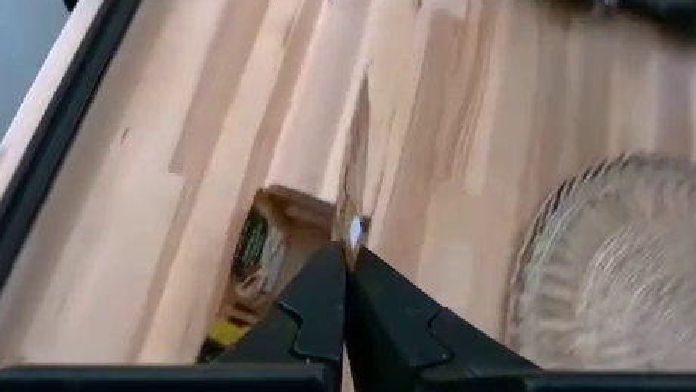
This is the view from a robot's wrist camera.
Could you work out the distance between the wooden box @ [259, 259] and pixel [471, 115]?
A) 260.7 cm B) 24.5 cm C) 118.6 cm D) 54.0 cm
B) 24.5 cm
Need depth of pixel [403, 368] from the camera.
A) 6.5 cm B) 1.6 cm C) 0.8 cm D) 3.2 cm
A) 6.5 cm
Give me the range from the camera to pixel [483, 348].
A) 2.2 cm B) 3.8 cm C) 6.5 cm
C) 6.5 cm
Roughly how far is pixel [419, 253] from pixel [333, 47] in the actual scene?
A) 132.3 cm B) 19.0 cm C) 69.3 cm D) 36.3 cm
B) 19.0 cm
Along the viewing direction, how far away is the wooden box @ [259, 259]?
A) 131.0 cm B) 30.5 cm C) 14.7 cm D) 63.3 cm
B) 30.5 cm
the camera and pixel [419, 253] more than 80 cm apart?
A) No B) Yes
A) No
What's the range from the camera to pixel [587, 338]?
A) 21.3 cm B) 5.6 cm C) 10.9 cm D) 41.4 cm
D) 41.4 cm
